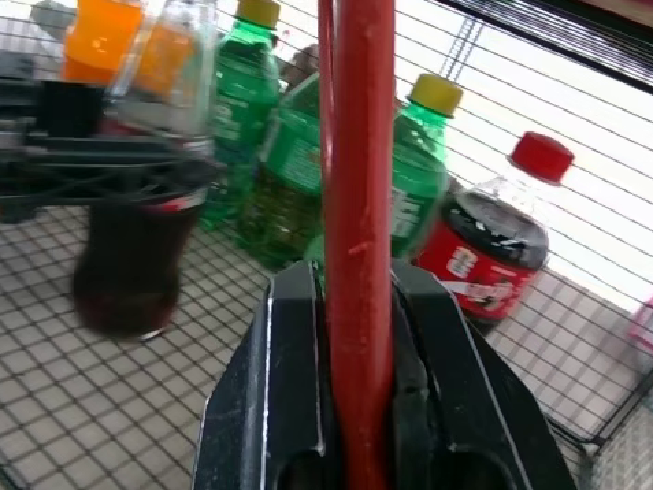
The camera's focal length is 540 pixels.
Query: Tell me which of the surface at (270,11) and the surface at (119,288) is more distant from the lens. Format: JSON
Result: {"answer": "surface at (270,11)"}
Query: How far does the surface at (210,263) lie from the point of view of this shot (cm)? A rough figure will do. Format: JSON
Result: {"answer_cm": 36}
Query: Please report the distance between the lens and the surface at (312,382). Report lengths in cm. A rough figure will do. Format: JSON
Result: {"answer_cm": 6}
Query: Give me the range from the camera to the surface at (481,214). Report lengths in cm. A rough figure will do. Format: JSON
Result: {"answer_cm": 29}
